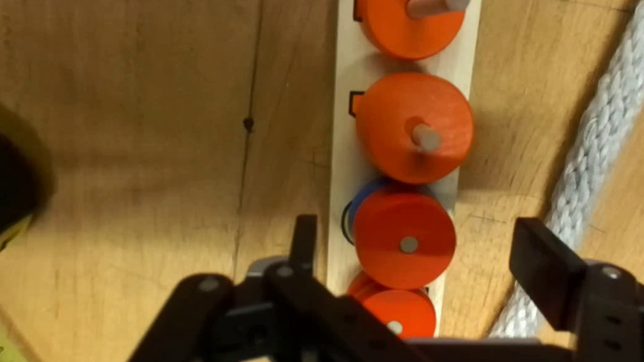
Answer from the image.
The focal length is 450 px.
the orange disc near (x=400, y=222) width, estimated ... 0.036 m
the blue disc near (x=361, y=198) depth value ... 0.180 m
closest to lens, the board or the orange disc near (x=400, y=222) ... the orange disc
est. distance the orange disc near (x=400, y=222) to the table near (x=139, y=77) ... 0.115 m
